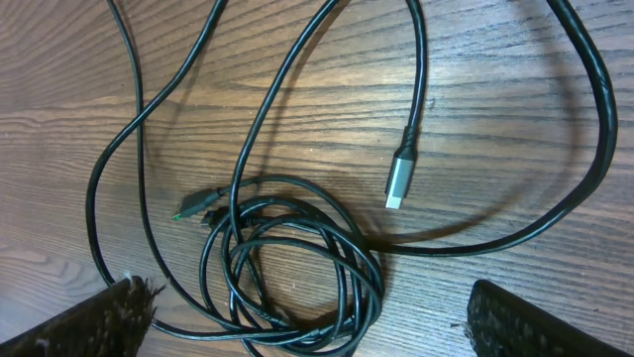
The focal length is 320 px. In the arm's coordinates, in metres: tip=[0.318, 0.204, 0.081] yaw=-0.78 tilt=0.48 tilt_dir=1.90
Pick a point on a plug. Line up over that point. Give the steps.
Plug: at (403, 162)
Spot straight below the gripper: (384, 208)
Gap right in the picture ≈ 0.010 m
Gap up in the picture ≈ 0.027 m
Picture right, in the arm's axes = (cos(yaw), sin(yaw)) = (cos(-0.78), sin(-0.78)) = (0.711, -0.703)
Picture up, in the arm's axes = (-sin(yaw), cos(yaw)) = (0.703, 0.711)
Move = gap right * picture right + gap up * picture up = 0.010 * (0.711, -0.703) + 0.027 * (0.703, 0.711) = (0.026, 0.012) m
New position = tip + move = (0.318, 0.204) + (0.026, 0.012) = (0.344, 0.216) m
Length of the move = sqrt(0.026^2 + 0.012^2) = 0.029 m
Lined up before the move (within 0.02 m)? 0.029 >= 0.02, so no
